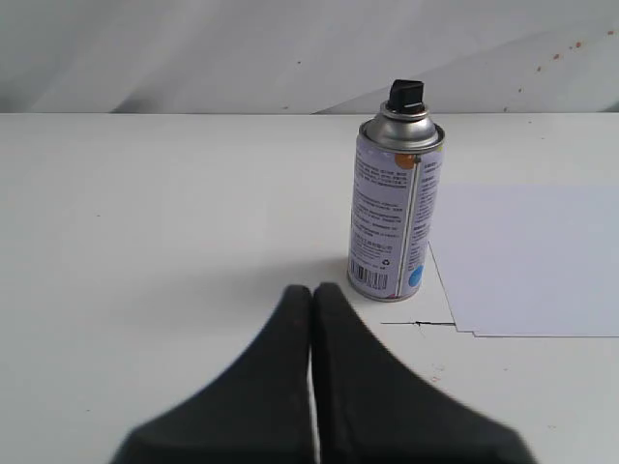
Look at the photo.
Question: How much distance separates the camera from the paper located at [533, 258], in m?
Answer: Approx. 0.416 m.

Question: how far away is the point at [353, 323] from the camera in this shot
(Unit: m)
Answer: Approx. 0.098 m.

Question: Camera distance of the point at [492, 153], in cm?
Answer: Approx. 58.5 cm.

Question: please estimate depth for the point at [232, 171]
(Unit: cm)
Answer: Approx. 54.4 cm.

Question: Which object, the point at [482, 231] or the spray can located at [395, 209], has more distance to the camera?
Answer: The point at [482, 231].

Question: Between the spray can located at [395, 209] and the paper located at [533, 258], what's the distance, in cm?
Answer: Approx. 17.2 cm.

